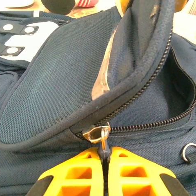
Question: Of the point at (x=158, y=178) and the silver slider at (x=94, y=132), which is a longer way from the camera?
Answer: The silver slider at (x=94, y=132)

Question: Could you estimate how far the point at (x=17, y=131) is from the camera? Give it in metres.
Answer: Roughly 0.110 m

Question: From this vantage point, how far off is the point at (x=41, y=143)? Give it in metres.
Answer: Roughly 0.097 m

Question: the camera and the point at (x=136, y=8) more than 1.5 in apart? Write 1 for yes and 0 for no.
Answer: 1

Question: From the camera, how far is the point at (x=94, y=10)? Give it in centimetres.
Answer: Roughly 48.7 cm

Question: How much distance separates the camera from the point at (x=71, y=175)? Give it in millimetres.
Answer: Roughly 71 mm

